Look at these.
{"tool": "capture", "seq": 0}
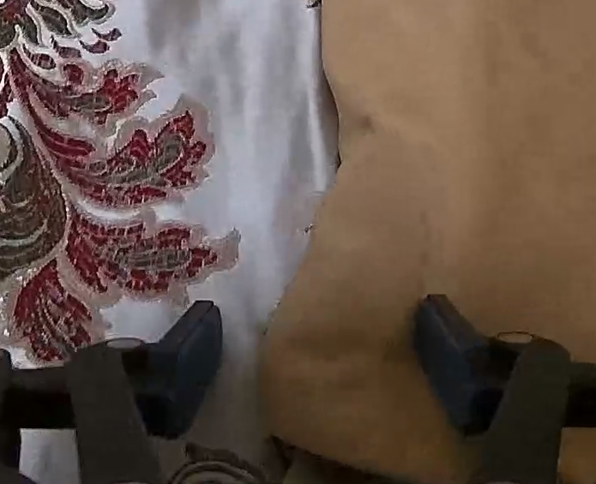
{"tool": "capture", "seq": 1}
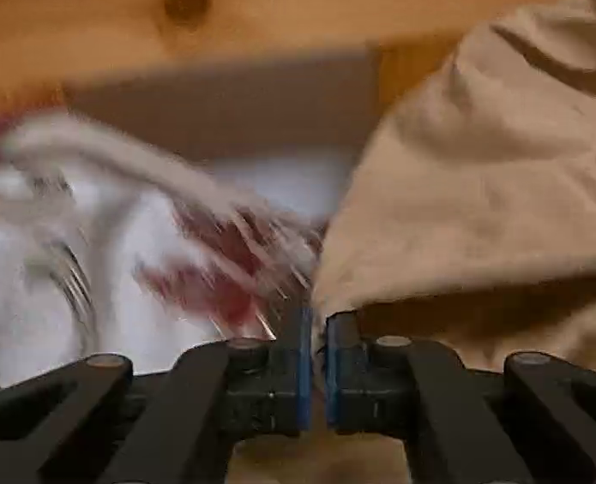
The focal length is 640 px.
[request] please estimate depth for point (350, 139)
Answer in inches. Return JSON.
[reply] {"estimate_in": 12.6}
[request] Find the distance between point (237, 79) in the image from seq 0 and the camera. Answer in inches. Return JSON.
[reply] {"estimate_in": 8.6}
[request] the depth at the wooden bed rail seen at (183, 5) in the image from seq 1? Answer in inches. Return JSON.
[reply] {"estimate_in": 10.3}
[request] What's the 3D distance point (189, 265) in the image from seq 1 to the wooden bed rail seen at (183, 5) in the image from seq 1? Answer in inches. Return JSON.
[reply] {"estimate_in": 4.5}
